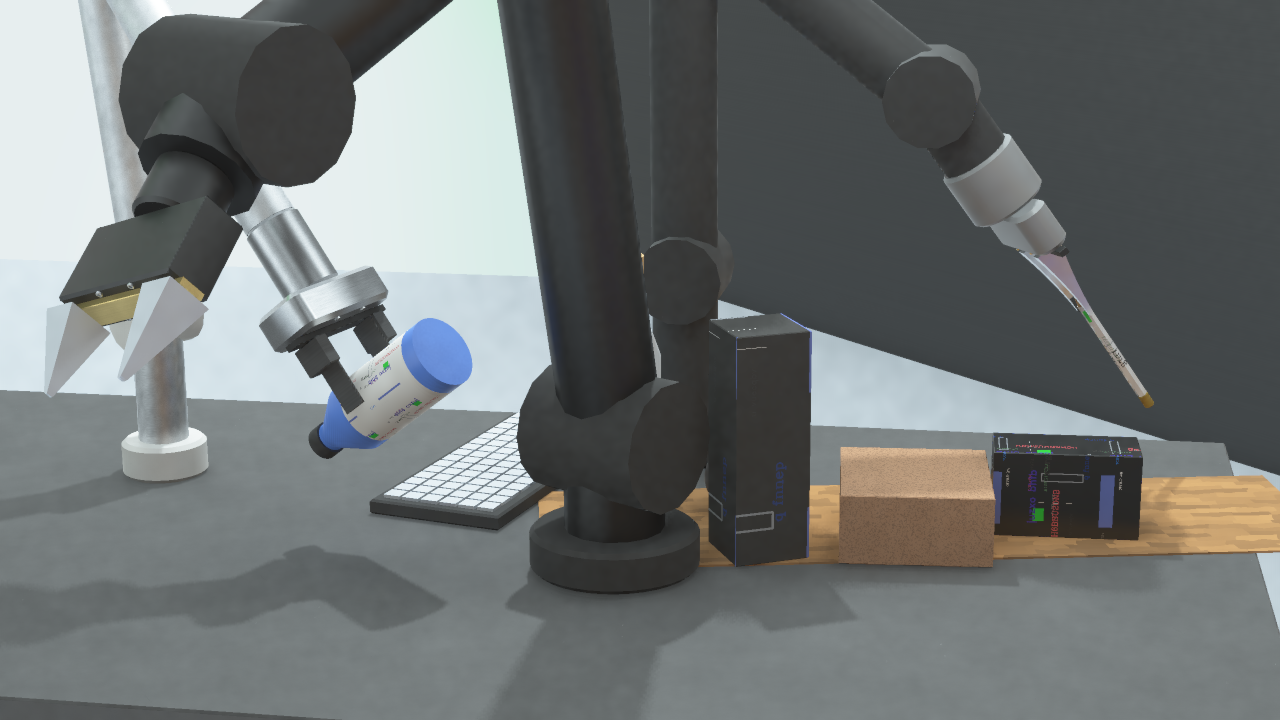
The distance from the camera to the box at <916, 507> comes out to 1.8 metres.
